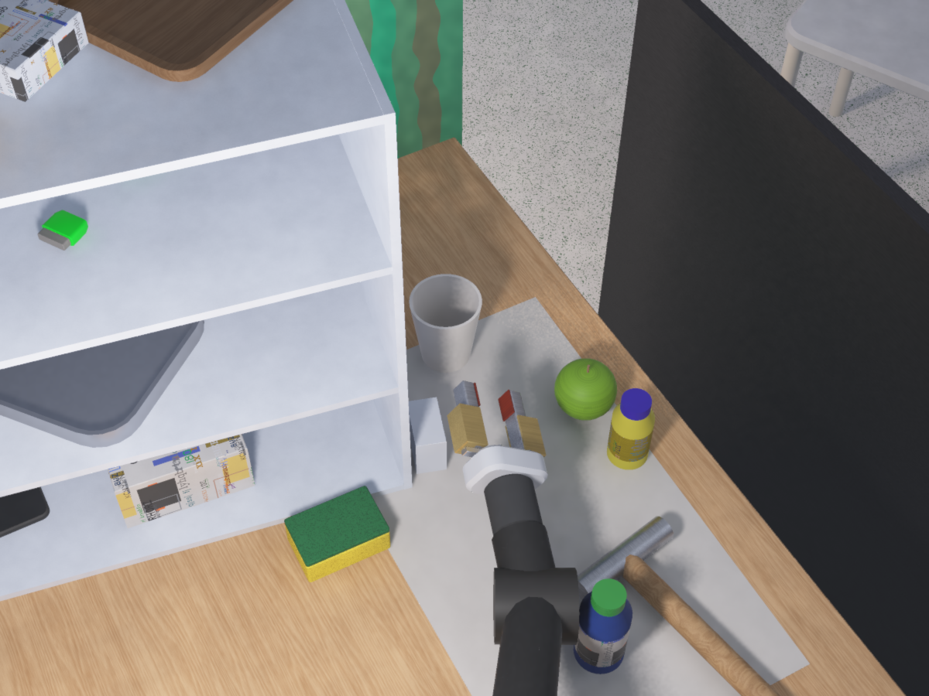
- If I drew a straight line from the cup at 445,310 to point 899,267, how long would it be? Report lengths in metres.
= 0.49
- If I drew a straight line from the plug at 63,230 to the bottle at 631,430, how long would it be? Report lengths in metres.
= 0.57
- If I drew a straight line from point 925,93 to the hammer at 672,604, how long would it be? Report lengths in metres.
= 1.24
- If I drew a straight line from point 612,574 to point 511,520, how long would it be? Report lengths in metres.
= 0.13
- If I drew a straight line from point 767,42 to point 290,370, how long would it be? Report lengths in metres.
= 2.01
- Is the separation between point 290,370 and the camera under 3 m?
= Yes
